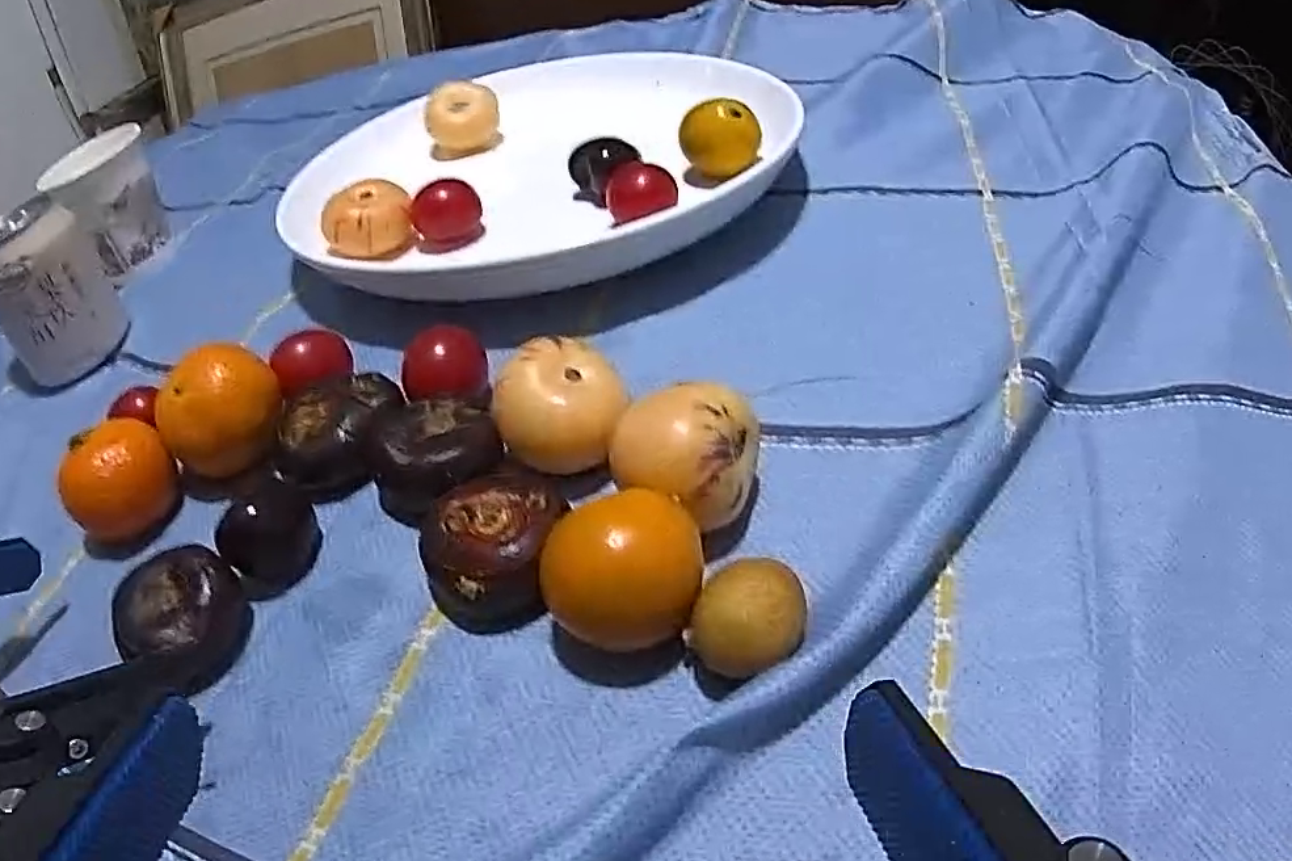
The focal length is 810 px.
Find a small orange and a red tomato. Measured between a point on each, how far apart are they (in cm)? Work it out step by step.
Small orange: pixel (218, 408), depth ≈ 25.5 cm
Red tomato: pixel (444, 361), depth ≈ 25.8 cm
Offset in the image plane ≈ 7.7 cm
Depth offset = 25.8 - 25.5 = 0.3 cm
Straight-line distance = sqrt(offset in the image plane^2 + depth offset^2) = sqrt(7.7^2 + 0.3^2) = 7.7 cm
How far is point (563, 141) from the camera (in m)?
0.423
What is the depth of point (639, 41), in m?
0.559
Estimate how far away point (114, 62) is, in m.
1.393
